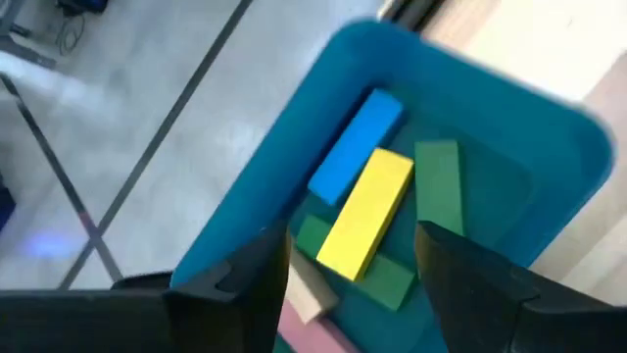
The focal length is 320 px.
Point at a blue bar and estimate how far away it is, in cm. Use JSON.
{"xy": [355, 145], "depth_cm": 19.8}
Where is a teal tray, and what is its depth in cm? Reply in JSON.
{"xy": [549, 147], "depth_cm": 14.1}
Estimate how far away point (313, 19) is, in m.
1.274
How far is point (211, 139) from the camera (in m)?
1.402
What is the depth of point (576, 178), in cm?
12.6
